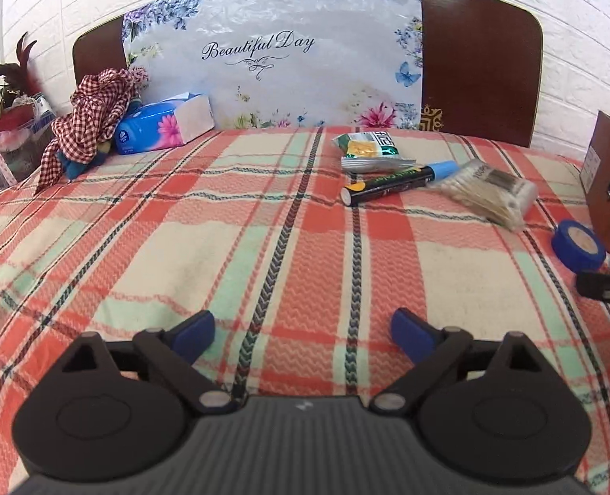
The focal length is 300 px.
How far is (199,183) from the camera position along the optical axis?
0.27 metres

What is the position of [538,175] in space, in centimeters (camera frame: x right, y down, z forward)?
(29.0, -8.9, 27.5)

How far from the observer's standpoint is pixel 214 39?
1.143ft

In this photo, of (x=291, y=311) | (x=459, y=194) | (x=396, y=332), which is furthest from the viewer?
(x=459, y=194)

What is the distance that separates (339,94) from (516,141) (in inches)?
11.80

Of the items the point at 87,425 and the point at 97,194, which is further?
the point at 97,194

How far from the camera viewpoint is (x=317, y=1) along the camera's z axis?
30.2 centimetres

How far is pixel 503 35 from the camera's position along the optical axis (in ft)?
0.90

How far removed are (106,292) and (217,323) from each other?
0.09m

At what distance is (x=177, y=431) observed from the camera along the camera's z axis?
0.158ft

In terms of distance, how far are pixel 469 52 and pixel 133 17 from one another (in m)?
0.54

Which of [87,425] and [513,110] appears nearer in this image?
[87,425]

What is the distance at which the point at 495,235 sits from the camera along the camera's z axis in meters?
0.20

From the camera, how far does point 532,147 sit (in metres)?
0.38

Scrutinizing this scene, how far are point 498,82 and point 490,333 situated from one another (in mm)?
398

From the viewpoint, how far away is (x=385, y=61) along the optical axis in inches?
13.55

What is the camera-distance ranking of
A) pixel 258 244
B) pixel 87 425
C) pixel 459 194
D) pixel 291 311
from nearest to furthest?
pixel 87 425
pixel 291 311
pixel 258 244
pixel 459 194

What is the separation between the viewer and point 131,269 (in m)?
0.18

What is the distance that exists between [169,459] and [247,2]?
478mm

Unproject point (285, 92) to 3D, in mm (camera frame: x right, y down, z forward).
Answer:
(-28, -230, 394)

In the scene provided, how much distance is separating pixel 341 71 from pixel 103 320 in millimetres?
406

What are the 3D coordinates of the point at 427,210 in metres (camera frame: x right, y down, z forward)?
(0.100, -0.030, 0.225)

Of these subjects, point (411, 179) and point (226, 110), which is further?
point (226, 110)
